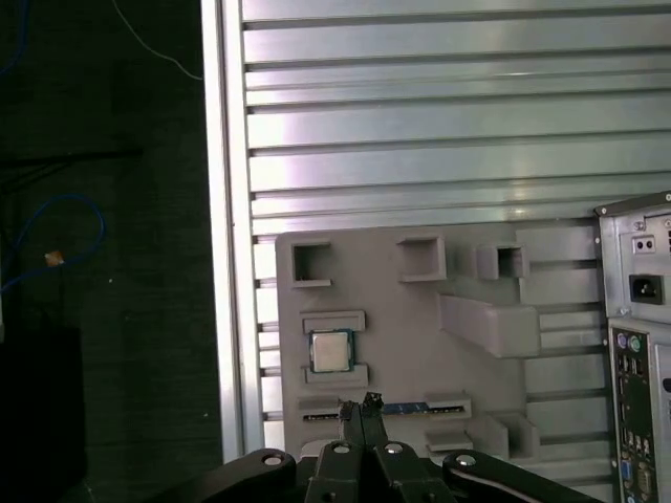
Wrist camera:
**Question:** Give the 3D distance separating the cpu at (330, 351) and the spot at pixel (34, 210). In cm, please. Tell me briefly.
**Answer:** 127cm or so.

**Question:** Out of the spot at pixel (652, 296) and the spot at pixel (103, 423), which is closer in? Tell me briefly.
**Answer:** The spot at pixel (652, 296), I think.

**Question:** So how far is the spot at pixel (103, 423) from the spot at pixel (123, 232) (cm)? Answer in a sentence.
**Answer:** I'd say 57cm.

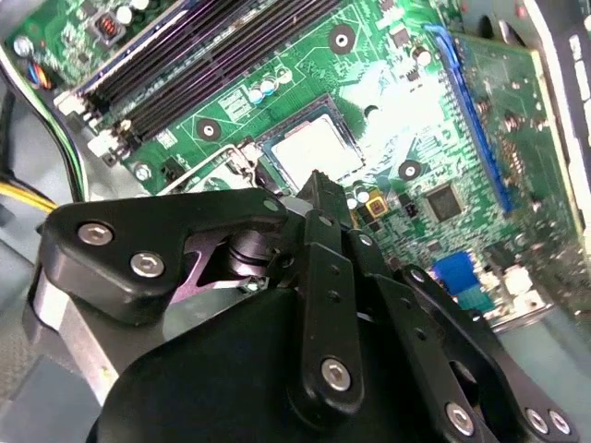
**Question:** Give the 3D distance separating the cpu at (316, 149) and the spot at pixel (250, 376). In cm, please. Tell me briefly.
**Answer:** 13cm or so.

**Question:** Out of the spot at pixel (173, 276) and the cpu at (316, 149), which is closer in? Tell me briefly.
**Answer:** The spot at pixel (173, 276), I think.

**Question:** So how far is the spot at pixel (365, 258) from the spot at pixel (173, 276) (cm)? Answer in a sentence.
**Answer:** I'd say 6cm.

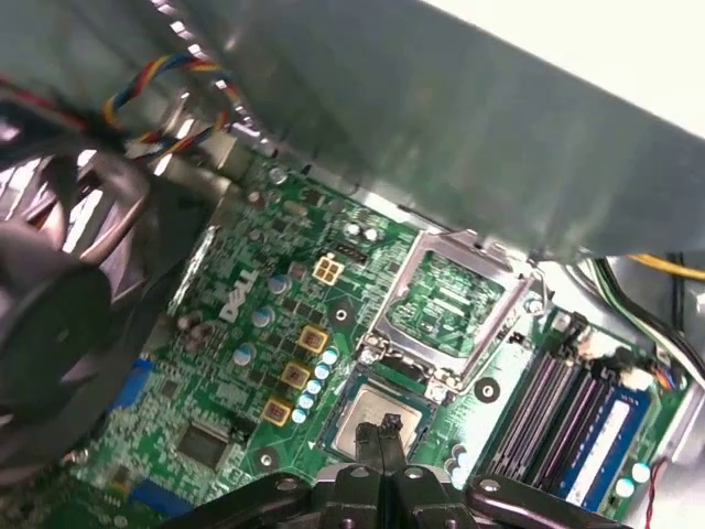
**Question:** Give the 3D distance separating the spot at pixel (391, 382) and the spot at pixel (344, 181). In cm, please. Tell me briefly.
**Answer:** 10cm or so.

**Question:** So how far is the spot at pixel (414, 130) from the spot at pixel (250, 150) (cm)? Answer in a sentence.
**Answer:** I'd say 11cm.

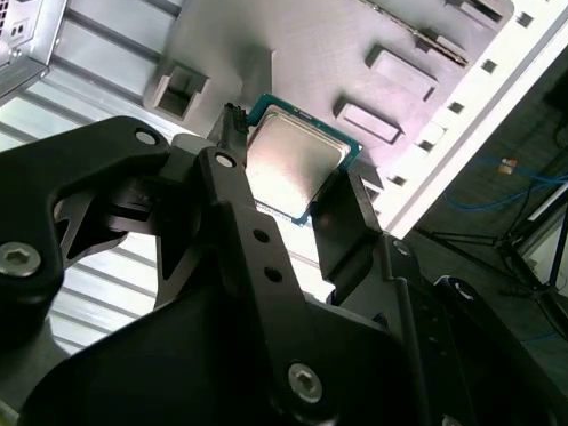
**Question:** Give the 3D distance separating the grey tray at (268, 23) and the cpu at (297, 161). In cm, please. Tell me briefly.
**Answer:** 22cm or so.

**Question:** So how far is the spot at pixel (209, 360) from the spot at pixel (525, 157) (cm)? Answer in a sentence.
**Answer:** I'd say 149cm.

